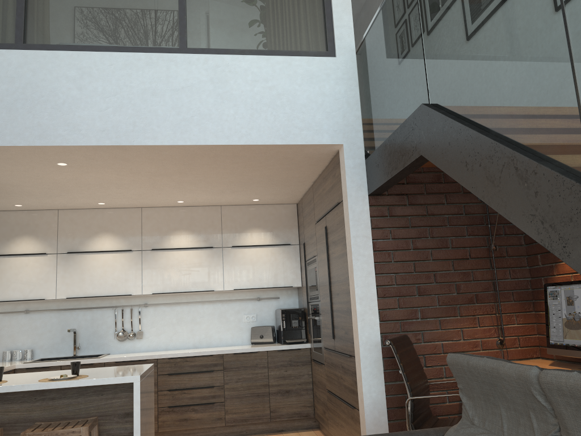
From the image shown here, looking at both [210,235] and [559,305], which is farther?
[210,235]

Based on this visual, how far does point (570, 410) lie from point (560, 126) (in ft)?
3.03

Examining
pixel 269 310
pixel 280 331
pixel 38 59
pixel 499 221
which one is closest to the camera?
pixel 38 59

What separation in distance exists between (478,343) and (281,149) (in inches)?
79.4

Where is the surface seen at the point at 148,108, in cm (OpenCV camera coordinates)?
(-101, -78, 358)

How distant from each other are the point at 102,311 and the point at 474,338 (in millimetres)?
3893

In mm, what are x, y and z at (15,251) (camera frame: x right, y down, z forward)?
(-2856, 350, 5216)

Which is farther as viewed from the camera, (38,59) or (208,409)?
(208,409)

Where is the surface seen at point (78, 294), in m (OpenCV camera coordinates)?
(-2.21, 0.79, 5.23)

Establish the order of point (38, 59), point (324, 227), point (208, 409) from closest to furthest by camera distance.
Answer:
1. point (38, 59)
2. point (324, 227)
3. point (208, 409)

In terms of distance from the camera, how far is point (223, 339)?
568 centimetres

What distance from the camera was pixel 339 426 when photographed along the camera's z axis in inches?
163

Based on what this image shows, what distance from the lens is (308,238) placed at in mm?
5183

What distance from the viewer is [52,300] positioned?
5372mm

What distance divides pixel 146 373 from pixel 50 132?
1794 millimetres

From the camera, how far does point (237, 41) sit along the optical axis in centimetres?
383

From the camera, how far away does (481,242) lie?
3779 millimetres

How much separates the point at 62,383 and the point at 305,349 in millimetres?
2619

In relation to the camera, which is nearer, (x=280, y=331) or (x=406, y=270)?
(x=406, y=270)

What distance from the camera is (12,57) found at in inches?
138

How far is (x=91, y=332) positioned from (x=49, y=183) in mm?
1912

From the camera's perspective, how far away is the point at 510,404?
181cm

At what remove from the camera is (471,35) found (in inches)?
90.5
